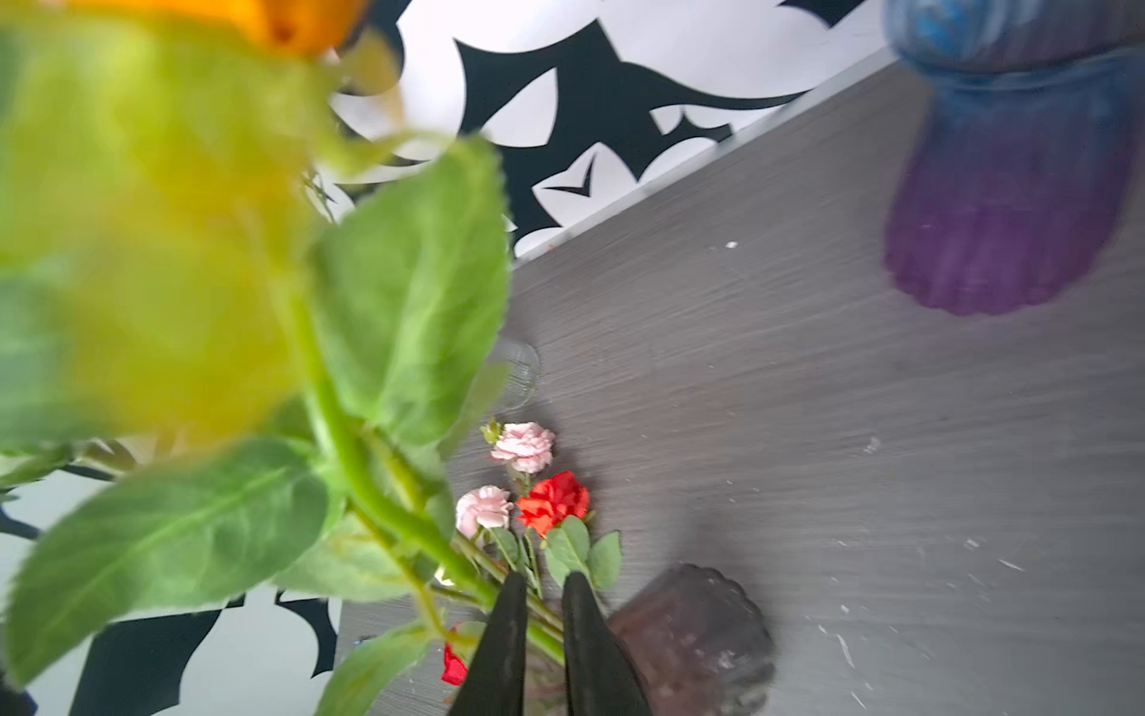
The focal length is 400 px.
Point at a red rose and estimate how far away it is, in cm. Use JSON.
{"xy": [558, 498], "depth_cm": 41.5}
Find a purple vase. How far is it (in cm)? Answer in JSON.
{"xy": [1011, 195], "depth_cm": 19.7}
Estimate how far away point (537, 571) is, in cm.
45.2
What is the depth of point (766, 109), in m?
0.44
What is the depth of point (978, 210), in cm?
21.2
